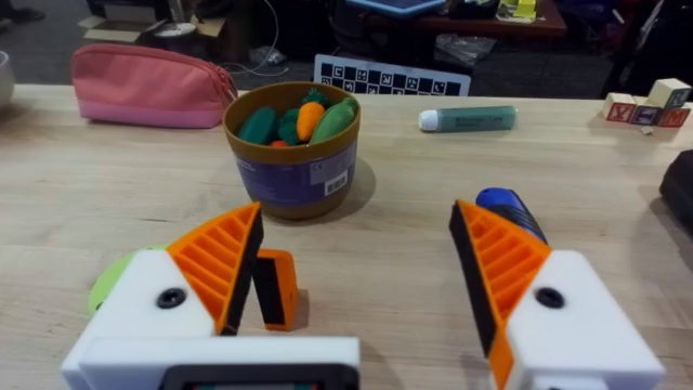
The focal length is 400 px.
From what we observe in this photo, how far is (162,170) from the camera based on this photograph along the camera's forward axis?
492 millimetres

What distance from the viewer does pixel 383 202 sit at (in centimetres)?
44.1

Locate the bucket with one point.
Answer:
(291, 146)

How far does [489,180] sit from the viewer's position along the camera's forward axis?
0.47 m

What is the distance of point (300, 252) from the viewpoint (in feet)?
1.26

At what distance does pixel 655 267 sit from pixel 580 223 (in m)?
0.07

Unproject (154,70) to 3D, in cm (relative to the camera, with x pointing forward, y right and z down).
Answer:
(55.0, -27.4, -16.5)

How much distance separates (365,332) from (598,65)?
341.6 cm

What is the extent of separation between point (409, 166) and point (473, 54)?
115.88 inches

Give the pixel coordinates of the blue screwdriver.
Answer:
(506, 211)

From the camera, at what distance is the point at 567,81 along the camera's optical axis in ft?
8.98

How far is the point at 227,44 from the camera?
3.27 meters

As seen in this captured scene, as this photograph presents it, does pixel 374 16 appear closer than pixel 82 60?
No

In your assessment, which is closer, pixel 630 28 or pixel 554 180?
pixel 554 180

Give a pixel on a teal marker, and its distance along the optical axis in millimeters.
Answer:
(468, 119), 547 millimeters

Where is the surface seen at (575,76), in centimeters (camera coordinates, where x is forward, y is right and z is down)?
(282.1, 159.6, -80.7)

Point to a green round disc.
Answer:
[108, 284]

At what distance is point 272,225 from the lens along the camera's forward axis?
1.350 ft

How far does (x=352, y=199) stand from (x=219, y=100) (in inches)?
10.22

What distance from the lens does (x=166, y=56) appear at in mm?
551
